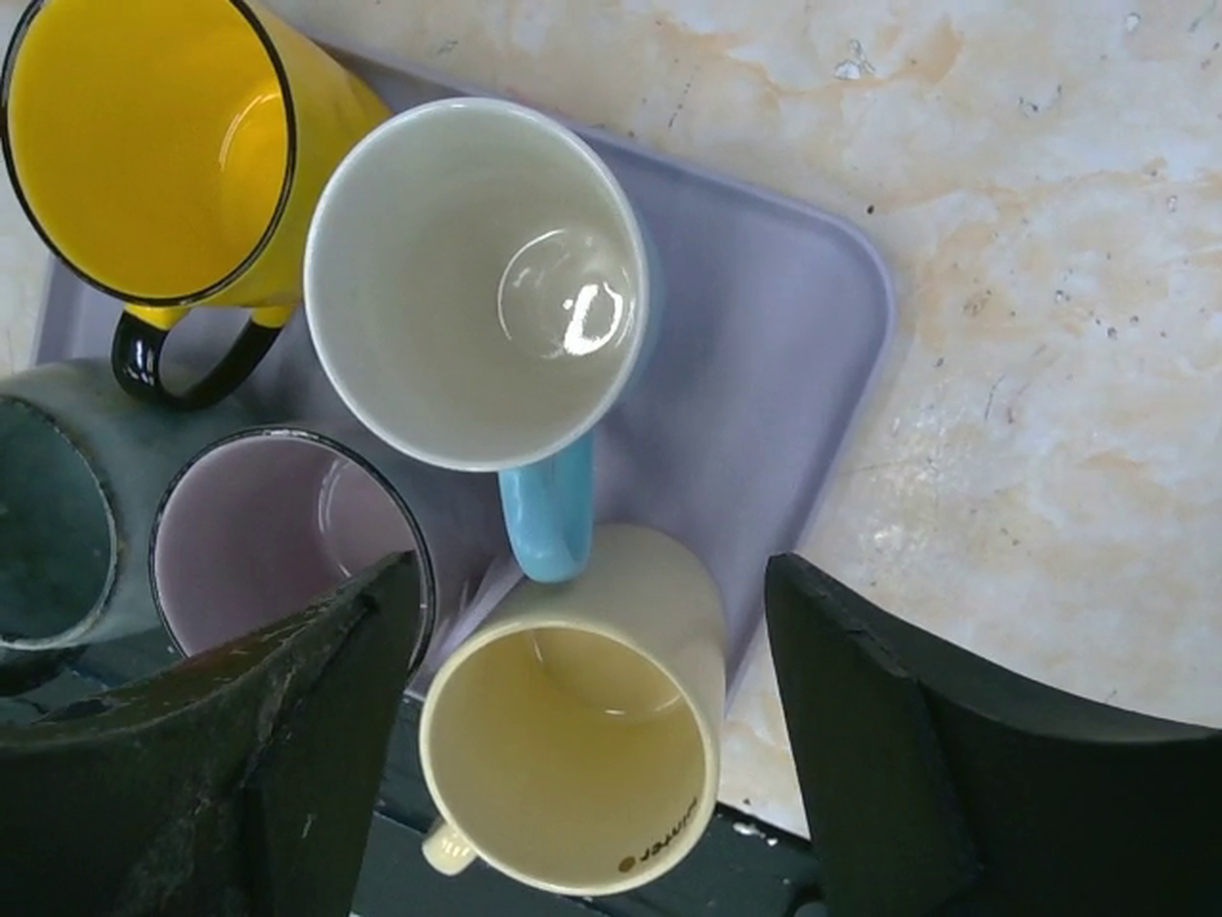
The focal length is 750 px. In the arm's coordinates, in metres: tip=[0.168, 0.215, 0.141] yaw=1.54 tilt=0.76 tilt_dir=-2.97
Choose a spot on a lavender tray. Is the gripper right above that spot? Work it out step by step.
Lavender tray: pixel (718, 453)
Where the gripper would land: (660, 477)
Error right in the picture ≈ 0.021 m
Error up in the picture ≈ 0.010 m
Picture right, in the arm's axes = (cos(yaw), sin(yaw)) = (cos(1.54), sin(1.54)) = (0.031, 1.000)
Picture up, in the arm's axes = (-sin(yaw), cos(yaw)) = (-1.000, 0.031)
Move = error right · picture right + error up · picture up = 0.021 · (0.031, 1.000) + 0.010 · (-1.000, 0.031) = (-0.009, 0.021) m
Goal = tip + move = (0.168, 0.215) + (-0.009, 0.021) = (0.159, 0.236) m
Distance to move = √((-0.009)² + 0.021²) = 0.023 m
Lined up (within 0.02 m)? 0.023 ≥ 0.02, so no
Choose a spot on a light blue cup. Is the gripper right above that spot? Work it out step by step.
Light blue cup: pixel (482, 266)
Where the gripper would land: (660, 477)
Error right in the picture ≈ -0.056 m
Error up in the picture ≈ 0.071 m
Picture right, in the arm's axes = (cos(yaw), sin(yaw)) = (cos(1.54), sin(1.54)) = (0.031, 1.000)
Picture up, in the arm's axes = (-sin(yaw), cos(yaw)) = (-1.000, 0.031)
Move = error right · picture right + error up · picture up = -0.056 · (0.031, 1.000) + 0.071 · (-1.000, 0.031) = (-0.073, -0.054) m
Goal = tip + move = (0.168, 0.215) + (-0.073, -0.054) = (0.095, 0.161) m
Distance to move = √((-0.073)² + (-0.054)²) = 0.091 m
Lined up (within 0.02 m)? 0.091 ≥ 0.02, so no
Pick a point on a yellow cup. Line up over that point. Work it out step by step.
Yellow cup: pixel (180, 132)
Where the gripper would land: (660, 477)
Error right in the picture ≈ -0.160 m
Error up in the picture ≈ 0.116 m
Picture right, in the arm's axes = (cos(yaw), sin(yaw)) = (cos(1.54), sin(1.54)) = (0.031, 1.000)
Picture up, in the arm's axes = (-sin(yaw), cos(yaw)) = (-1.000, 0.031)
Move = error right · picture right + error up · picture up = -0.160 · (0.031, 1.000) + 0.116 · (-1.000, 0.031) = (-0.121, -0.156) m
Goal = tip + move = (0.168, 0.215) + (-0.121, -0.156) = (0.047, 0.059) m
Distance to move = √((-0.121)² + (-0.156)²) = 0.197 m
Lined up to begin with (within 0.02 m)? 0.197 ≥ 0.02, so no
